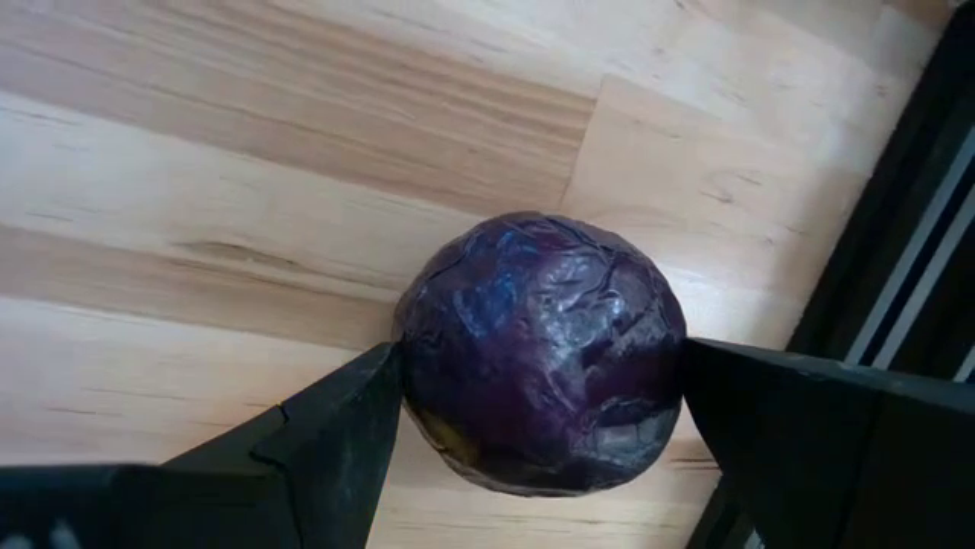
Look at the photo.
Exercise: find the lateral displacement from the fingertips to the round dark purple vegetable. 0.2 cm to the left
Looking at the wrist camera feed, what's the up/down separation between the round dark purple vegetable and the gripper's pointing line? 1.2 cm up
